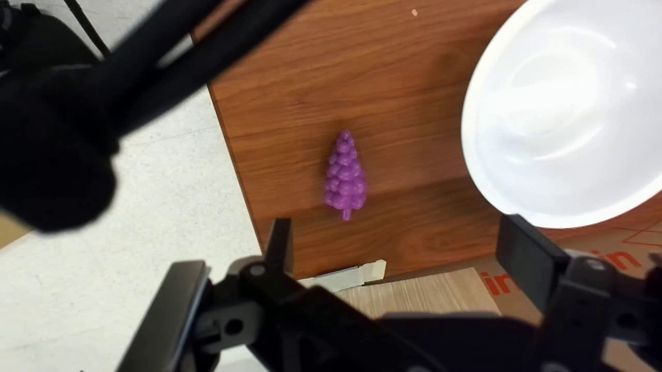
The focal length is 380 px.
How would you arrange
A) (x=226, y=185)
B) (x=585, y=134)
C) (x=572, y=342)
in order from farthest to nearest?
(x=226, y=185)
(x=585, y=134)
(x=572, y=342)

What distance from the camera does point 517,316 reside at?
0.369 meters

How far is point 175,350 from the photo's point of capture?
8.2 centimetres

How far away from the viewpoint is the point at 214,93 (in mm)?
341

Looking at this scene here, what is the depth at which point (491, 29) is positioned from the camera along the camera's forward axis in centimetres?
33.7

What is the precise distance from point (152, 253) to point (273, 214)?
100.7 cm

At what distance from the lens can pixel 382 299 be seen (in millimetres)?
411

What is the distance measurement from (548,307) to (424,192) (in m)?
0.312

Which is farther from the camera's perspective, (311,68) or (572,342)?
(311,68)

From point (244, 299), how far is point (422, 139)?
299mm

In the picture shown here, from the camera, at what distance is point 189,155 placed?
1.112 m

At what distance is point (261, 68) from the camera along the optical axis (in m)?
0.335

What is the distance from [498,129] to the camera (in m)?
0.359

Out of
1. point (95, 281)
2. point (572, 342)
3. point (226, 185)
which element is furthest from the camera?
point (95, 281)

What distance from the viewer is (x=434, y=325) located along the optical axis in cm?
9.2

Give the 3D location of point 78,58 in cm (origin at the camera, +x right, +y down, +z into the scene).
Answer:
(-58.1, -29.6, 86.9)

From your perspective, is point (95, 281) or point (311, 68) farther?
point (95, 281)

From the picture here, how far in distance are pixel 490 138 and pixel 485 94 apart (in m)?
0.041

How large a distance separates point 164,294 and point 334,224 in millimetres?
308

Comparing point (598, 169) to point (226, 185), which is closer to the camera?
point (598, 169)

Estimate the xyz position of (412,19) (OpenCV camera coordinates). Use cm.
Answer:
(7.0, -14.5, 32.9)

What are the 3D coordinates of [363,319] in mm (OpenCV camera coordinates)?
(7, 30, 87)

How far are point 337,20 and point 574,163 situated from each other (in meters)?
0.260
